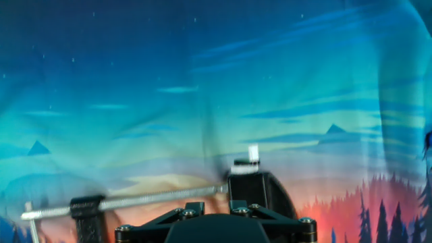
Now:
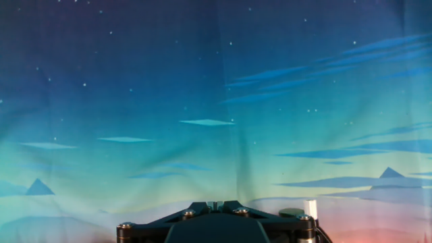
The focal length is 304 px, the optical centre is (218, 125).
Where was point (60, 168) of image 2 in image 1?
[55, 131]
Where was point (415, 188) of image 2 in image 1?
[356, 142]
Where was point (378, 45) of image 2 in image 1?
[322, 18]
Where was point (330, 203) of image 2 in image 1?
[283, 156]
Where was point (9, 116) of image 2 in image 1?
[10, 89]
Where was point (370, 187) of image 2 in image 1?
[317, 142]
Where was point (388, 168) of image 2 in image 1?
[333, 125]
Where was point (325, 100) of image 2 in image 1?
[277, 68]
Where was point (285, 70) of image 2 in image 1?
[242, 43]
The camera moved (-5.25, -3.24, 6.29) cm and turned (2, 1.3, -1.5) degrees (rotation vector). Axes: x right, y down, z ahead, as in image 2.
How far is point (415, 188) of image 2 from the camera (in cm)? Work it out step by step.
Same point in image 1: (356, 142)
Lens distortion: small
Corrected for the turn = (356, 142) rotated by (-2, -1.3, 1.5) degrees = (348, 156)
Shift in x = 348 − 415 = -67 px
Pixels from centre = 348 − 218 = 130 px
Depth = (focal length × move right − pixels from centre × move ahead) / shift = (304 × (-5.25) − 130 × 6.29) / (-67) = (-1596 − 817.7) / (-67) = -2413.7 / (-67) = 36.0 cm
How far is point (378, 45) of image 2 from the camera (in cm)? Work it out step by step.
Same point in image 1: (322, 18)
Lens distortion: small
Corrected for the turn = (322, 18) rotated by (-2, -1.3, 1.5) degrees = (316, 33)
Shift in x = 316 − 378 = -62 px
Pixels from centre = 316 − 218 = 98 px
Depth = (focal length × move right − pixels from centre × move ahead) / shift = (304 × (-5.25) − 98 × 6.29) / (-62) = (-1596 − 616.42) / (-62) = -2212.42 / (-62) = 35.7 cm
